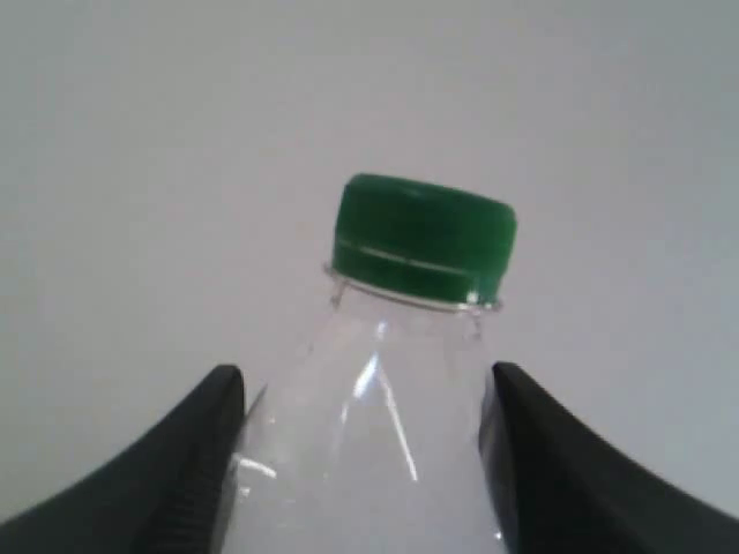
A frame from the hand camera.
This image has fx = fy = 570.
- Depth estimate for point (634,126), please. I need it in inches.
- 13.8 inches
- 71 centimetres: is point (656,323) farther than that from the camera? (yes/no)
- no
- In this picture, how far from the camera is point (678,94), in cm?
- 34.5 centimetres
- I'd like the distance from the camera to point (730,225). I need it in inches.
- 13.7 inches
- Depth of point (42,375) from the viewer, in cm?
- 42.2 centimetres
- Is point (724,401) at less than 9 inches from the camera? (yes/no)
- no
